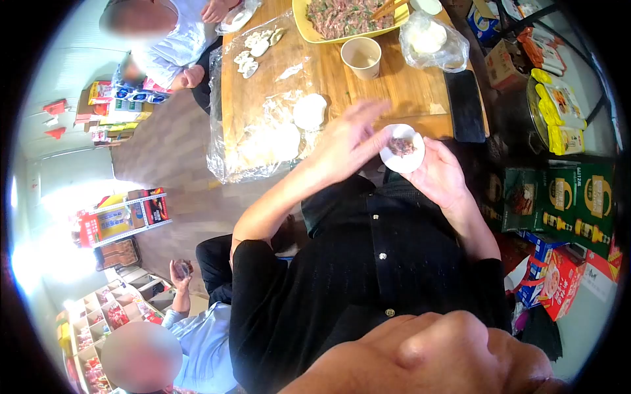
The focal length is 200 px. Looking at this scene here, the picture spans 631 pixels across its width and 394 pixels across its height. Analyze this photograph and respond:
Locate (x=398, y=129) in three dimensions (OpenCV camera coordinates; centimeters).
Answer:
(12.7, -11.5, 29.5)

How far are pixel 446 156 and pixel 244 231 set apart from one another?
35.9 cm

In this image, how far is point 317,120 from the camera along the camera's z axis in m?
0.407

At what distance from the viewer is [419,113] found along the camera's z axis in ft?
1.141

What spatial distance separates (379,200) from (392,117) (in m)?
0.174

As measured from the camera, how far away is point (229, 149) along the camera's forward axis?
0.505m

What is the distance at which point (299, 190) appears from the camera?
28.0 centimetres

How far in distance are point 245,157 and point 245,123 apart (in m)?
0.091

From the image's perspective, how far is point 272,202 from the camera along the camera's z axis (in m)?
0.310

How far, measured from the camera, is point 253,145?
0.477 m

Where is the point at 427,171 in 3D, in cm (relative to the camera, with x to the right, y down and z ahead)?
(18.1, -4.9, 30.3)

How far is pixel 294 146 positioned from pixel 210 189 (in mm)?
1360

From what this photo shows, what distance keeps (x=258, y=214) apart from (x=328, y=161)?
154mm

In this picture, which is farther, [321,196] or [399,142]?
[321,196]

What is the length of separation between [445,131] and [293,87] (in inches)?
13.86

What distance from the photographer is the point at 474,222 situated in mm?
282

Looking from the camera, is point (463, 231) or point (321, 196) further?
point (321, 196)

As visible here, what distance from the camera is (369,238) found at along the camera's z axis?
0.995 ft

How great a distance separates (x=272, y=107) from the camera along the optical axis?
43.8cm

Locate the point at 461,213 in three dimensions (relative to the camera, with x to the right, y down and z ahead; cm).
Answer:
(24.0, 2.1, 28.2)
